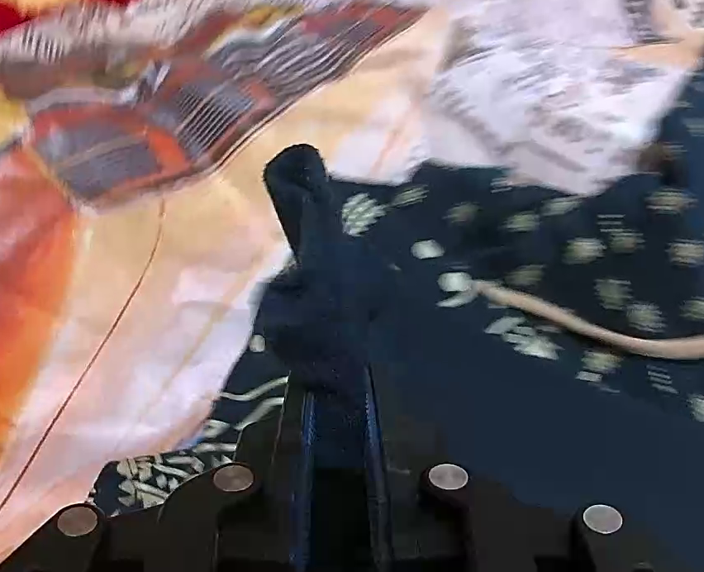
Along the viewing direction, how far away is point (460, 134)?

Approximately 0.230m.

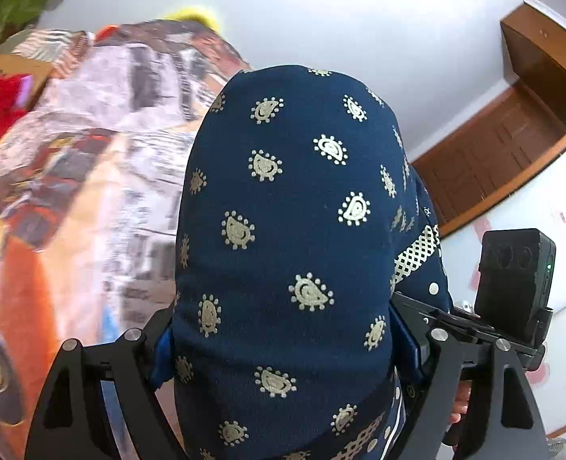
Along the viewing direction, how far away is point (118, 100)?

Approximately 0.332m.

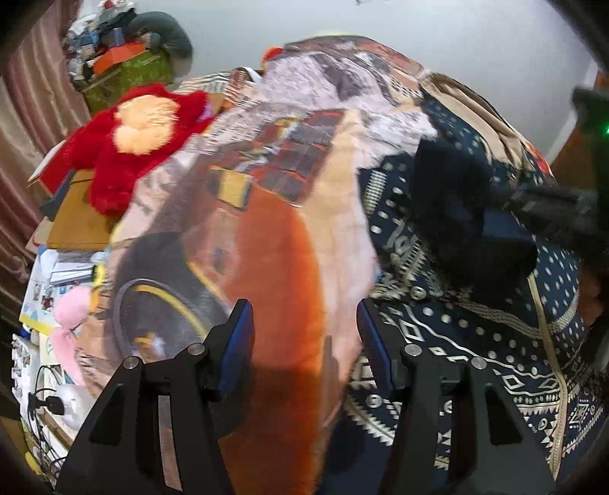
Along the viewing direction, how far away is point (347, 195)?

Approximately 0.264m.

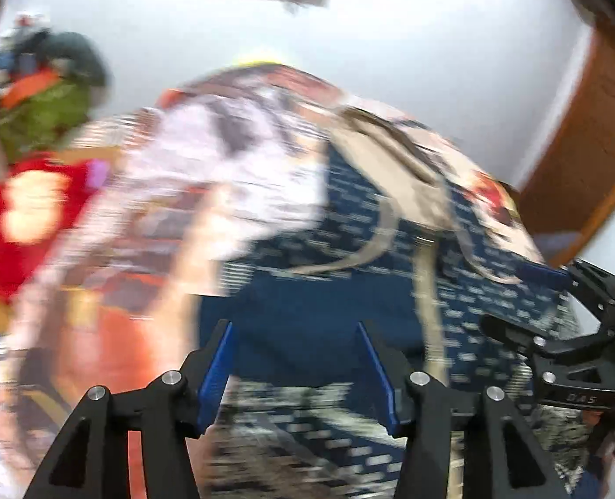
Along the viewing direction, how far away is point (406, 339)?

Approximately 0.261m.

